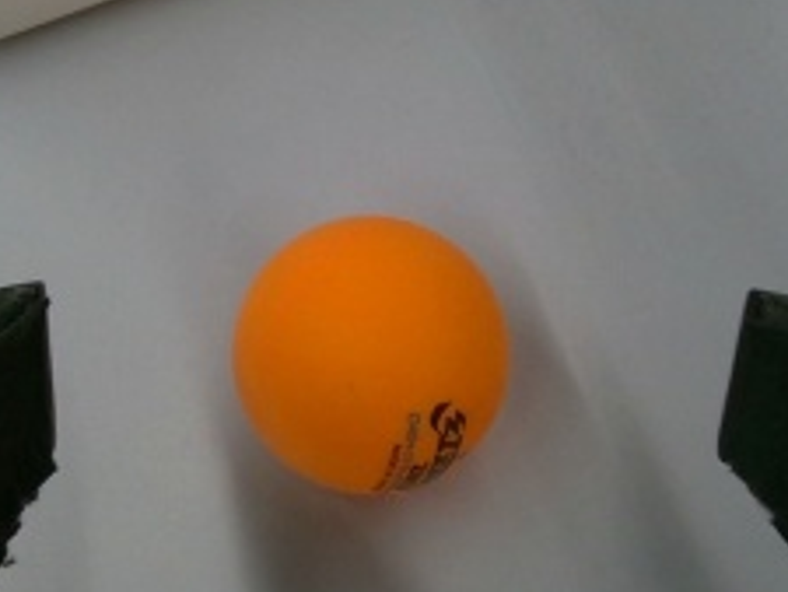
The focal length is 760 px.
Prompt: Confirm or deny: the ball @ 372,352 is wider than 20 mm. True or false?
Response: True.

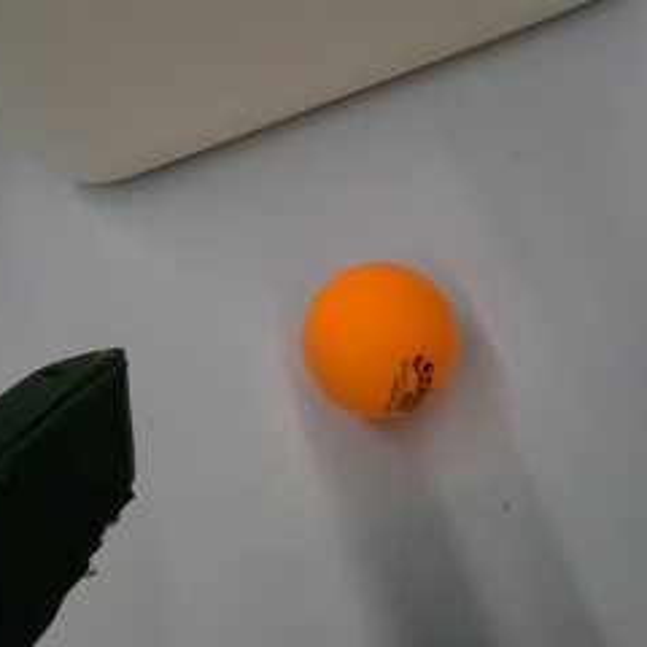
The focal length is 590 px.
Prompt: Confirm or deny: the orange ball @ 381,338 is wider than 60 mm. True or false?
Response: False.

